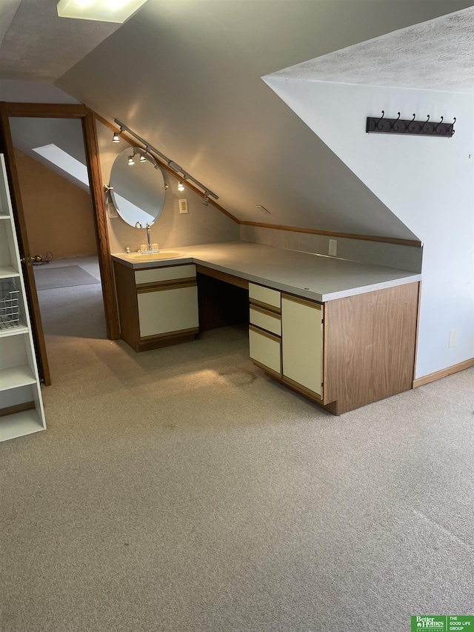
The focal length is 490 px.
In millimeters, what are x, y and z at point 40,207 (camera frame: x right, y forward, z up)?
(-3299, 8148, 1826)

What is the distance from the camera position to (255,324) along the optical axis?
312 centimetres

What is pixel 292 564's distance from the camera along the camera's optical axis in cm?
175

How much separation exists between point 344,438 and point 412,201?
4.48 feet

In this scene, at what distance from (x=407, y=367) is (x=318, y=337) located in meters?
0.77

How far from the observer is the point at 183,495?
2158 mm

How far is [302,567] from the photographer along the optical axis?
1740 millimetres

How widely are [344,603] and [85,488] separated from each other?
1.23 metres

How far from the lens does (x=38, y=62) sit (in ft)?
9.40

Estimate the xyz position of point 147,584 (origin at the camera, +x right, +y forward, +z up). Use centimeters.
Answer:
(-31, 170, -94)

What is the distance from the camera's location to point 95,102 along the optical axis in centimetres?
348

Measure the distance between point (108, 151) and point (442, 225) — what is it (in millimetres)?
2581

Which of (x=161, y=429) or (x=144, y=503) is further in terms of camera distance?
(x=161, y=429)

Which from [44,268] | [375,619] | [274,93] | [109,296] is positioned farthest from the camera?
[44,268]

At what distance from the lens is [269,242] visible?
163 inches

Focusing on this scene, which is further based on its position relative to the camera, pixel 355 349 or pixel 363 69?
pixel 355 349

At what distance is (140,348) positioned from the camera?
12.7 ft

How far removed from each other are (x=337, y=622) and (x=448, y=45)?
6.81ft

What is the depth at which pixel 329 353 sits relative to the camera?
261 cm

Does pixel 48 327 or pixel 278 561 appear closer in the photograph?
pixel 278 561

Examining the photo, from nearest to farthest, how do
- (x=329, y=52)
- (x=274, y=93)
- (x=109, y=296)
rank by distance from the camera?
(x=329, y=52) < (x=274, y=93) < (x=109, y=296)

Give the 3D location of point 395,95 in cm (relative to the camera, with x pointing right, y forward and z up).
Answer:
(82, 251, 114)

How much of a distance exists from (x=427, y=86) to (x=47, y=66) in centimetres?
221
